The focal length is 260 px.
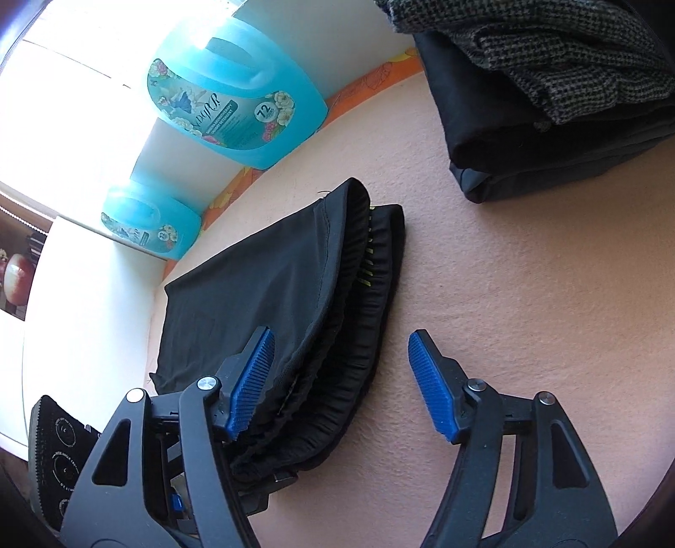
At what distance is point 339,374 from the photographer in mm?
125

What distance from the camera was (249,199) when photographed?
0.309 meters

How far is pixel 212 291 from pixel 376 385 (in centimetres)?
22.5

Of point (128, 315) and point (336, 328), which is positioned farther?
point (128, 315)

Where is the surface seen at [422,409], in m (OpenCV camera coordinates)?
(0.040, 0.068, 0.106)

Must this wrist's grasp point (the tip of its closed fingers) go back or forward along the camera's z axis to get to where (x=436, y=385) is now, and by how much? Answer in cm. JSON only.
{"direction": "back", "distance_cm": 5.0}

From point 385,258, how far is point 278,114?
0.692 ft

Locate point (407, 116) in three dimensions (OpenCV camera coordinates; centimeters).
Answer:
(5.6, -12.2, 17.9)

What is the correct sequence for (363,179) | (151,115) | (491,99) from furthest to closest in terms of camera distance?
(151,115) → (363,179) → (491,99)

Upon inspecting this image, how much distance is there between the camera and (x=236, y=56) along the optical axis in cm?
18.3

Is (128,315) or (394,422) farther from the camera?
(128,315)

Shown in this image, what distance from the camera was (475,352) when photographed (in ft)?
0.332

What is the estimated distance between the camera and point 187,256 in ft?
1.427

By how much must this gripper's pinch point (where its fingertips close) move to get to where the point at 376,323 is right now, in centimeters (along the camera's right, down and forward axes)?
(1.9, -0.8, 0.0)

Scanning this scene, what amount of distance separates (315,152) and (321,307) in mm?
183

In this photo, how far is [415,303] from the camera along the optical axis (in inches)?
5.11

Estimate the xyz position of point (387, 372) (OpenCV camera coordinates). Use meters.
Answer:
(0.026, 0.054, 0.125)

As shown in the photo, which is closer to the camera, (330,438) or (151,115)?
(330,438)

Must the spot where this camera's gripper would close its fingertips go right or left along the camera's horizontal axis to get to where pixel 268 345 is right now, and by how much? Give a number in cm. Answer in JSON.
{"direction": "left", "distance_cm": 3.2}

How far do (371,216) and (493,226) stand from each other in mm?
66

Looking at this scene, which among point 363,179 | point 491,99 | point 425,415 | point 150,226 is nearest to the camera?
point 491,99

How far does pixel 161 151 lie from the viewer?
0.317m

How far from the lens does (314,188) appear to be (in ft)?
0.728

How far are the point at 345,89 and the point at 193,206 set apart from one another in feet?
1.180

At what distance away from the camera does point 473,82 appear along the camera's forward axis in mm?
70

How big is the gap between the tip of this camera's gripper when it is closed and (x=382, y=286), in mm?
35

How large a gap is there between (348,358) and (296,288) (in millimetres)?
67
